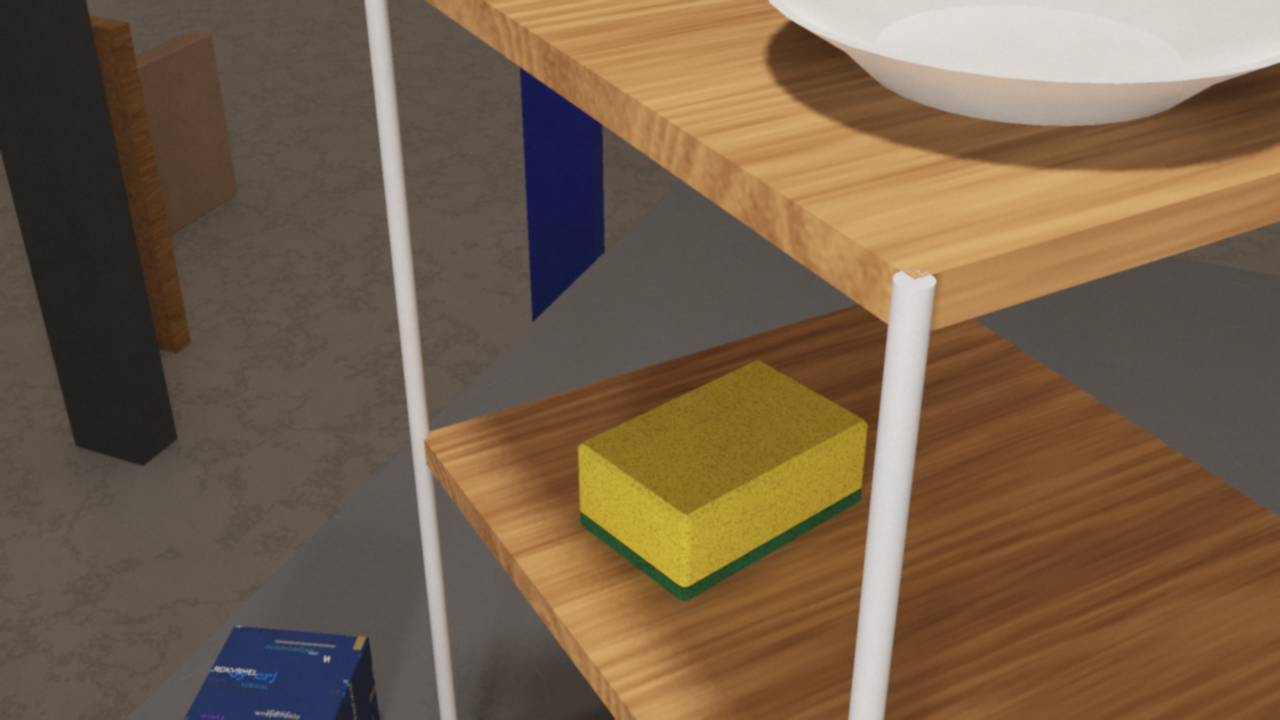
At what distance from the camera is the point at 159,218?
2.83m

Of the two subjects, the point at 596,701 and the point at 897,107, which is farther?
the point at 596,701

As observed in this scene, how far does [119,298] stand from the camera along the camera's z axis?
2.47 meters

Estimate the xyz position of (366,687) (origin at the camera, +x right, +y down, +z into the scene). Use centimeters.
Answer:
(-14.7, 17.6, 76.3)

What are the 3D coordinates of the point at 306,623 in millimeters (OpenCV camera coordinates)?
(-205, 162, 874)

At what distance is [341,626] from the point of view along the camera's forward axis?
0.87 meters

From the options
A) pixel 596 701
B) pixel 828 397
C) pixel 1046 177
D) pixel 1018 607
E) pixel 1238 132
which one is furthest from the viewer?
pixel 596 701

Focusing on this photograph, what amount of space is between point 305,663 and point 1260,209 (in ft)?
1.83

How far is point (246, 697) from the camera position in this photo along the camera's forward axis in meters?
0.72

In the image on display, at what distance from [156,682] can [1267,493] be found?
169.2cm

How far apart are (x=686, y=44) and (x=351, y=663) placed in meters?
0.45

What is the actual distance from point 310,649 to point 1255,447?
0.69 meters

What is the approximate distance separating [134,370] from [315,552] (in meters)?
1.76

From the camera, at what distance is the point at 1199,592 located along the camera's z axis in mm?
538

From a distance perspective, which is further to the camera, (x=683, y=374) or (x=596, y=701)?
(x=596, y=701)

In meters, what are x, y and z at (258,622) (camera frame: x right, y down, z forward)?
(-0.235, 0.161, 0.875)

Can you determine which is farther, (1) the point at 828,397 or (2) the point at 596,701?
(2) the point at 596,701

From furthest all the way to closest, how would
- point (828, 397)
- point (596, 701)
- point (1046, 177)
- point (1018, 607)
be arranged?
point (596, 701) → point (828, 397) → point (1018, 607) → point (1046, 177)

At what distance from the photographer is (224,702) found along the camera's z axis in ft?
2.36

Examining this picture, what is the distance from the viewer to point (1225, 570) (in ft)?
1.80

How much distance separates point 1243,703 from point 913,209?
0.28 metres

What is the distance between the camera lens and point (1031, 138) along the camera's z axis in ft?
1.13

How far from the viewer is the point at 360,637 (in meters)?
0.76
